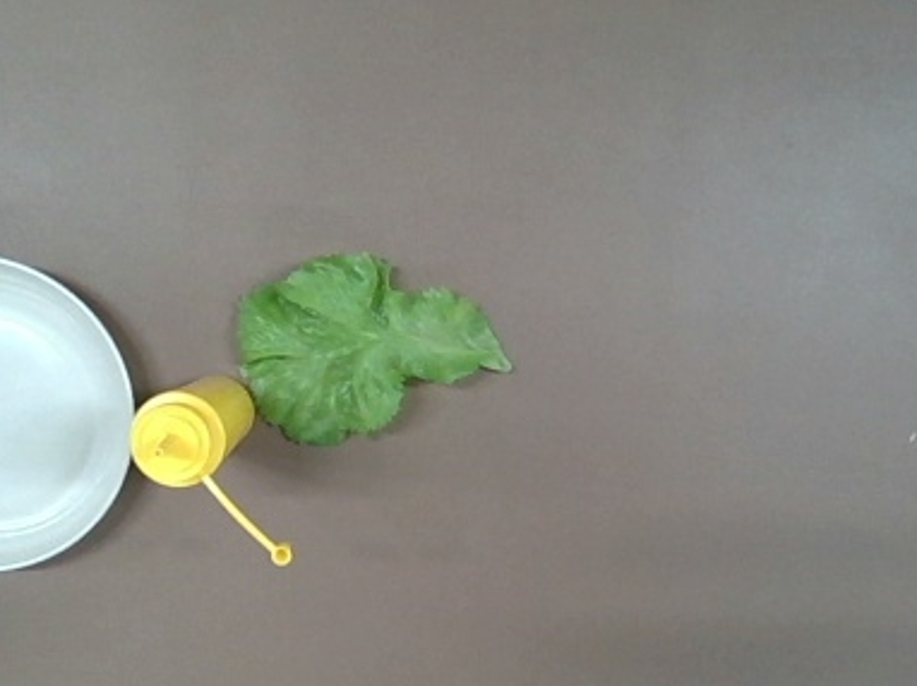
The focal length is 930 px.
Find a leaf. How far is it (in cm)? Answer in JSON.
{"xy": [330, 339], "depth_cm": 58.3}
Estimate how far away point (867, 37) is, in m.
0.574
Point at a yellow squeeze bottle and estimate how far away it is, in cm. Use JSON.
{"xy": [186, 430], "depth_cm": 45.0}
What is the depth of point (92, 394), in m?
0.589
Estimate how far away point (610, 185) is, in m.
0.584
